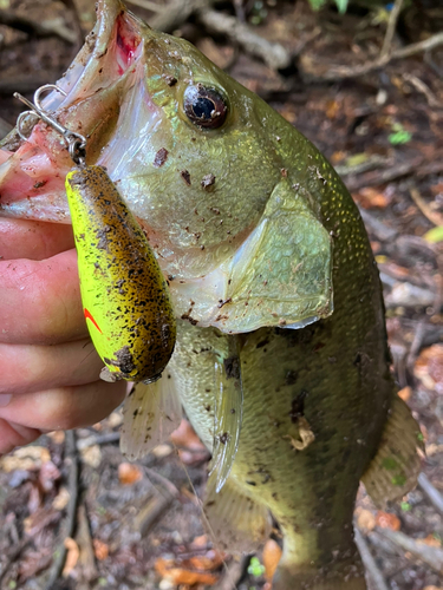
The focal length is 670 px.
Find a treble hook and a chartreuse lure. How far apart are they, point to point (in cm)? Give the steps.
Treble hook: at (54, 124), depth ≈ 19.0 cm
Chartreuse lure: at (113, 266), depth ≈ 17.7 cm
Gap across the image ≈ 4.5 cm
Depth gap = 19.0 - 17.7 = 1.3 cm
Distance = √(gap across the image² + depth gap²) = √(4.5² + 1.3²) = 4.7 cm
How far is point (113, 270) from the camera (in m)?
0.178
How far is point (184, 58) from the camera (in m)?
0.220
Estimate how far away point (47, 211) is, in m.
0.209
